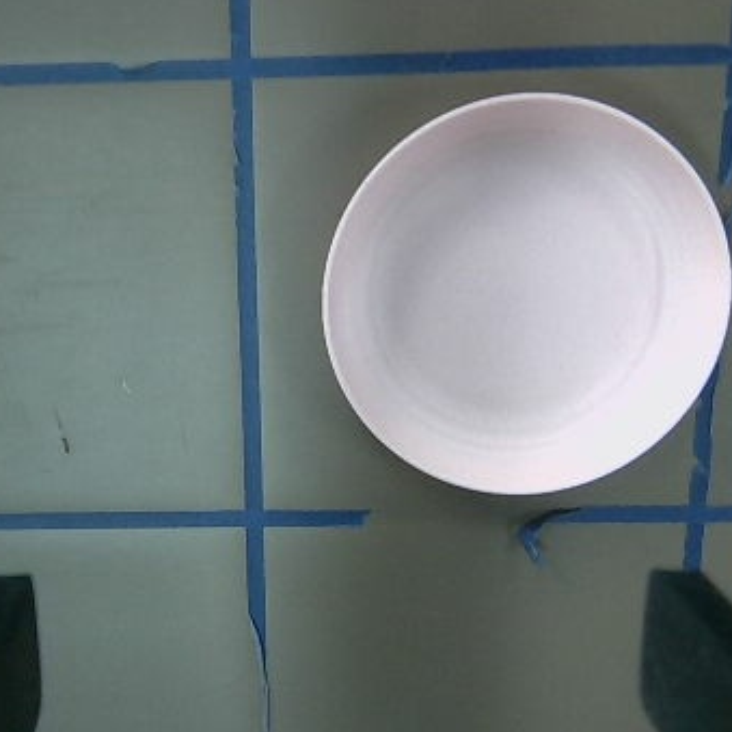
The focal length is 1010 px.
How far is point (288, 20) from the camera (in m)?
0.486
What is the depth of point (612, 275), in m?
0.506
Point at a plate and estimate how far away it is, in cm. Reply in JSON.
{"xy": [523, 303], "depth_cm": 51.1}
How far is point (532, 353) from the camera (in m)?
0.517
